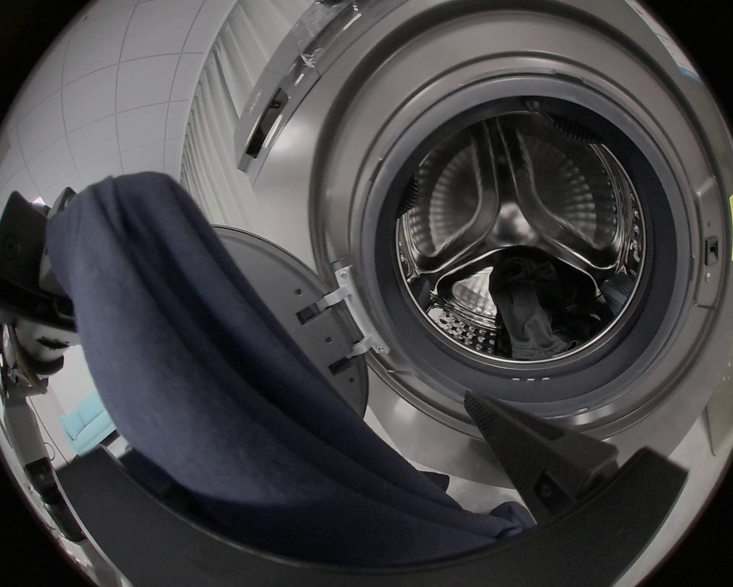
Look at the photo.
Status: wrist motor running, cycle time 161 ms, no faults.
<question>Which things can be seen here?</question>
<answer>An open washing machine with dark fabric in its drum, a dark blue cloth, and black gripper parts are in view.</answer>
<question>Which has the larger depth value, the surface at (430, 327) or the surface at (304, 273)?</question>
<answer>The surface at (430, 327)</answer>
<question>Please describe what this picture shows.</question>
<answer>A dark blue cloth hangs in front of an open front-loading washing machine that has some dark fabric inside its metal drum.</answer>
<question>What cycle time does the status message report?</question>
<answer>The reported cycle time is 161 ms.</answer>
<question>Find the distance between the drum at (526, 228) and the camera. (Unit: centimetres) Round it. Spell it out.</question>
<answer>Thirty-one centimetres</answer>
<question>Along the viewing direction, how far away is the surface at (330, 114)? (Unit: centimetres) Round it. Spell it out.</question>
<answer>Sixteen centimetres</answer>
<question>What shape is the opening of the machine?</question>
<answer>Round</answer>
